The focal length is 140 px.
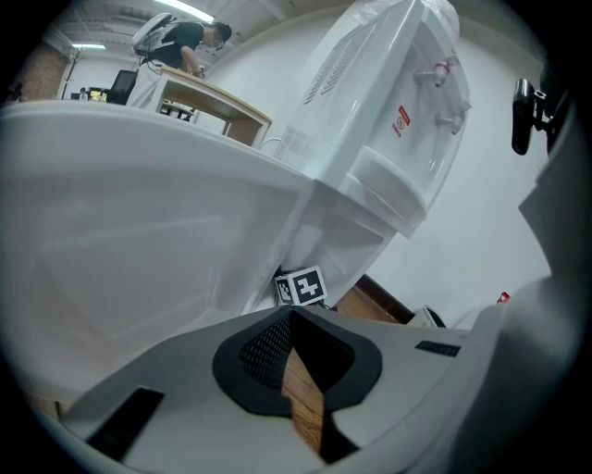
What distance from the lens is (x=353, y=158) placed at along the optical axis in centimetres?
14.2

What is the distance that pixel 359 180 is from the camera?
0.156 meters

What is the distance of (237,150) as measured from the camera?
0.063 m

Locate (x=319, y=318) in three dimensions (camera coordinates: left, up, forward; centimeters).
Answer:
(-1.7, -5.4, 8.2)

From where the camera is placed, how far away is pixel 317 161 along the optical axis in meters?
0.152

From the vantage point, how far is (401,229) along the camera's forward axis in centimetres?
24.0

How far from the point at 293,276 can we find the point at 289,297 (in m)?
0.041

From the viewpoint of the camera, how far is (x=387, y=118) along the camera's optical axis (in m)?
0.125

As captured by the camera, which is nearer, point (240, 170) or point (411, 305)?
point (240, 170)

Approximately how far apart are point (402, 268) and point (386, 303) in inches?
9.48

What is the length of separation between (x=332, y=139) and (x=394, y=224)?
0.188m

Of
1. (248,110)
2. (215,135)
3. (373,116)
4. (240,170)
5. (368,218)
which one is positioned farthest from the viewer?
(248,110)

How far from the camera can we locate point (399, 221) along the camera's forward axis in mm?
220

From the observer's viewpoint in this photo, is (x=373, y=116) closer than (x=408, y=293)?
Yes

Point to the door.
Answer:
(138, 213)

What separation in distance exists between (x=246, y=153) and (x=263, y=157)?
14 mm

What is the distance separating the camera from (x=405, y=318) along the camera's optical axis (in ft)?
2.175

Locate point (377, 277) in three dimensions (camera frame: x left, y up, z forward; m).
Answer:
(-0.497, -0.250, 0.735)
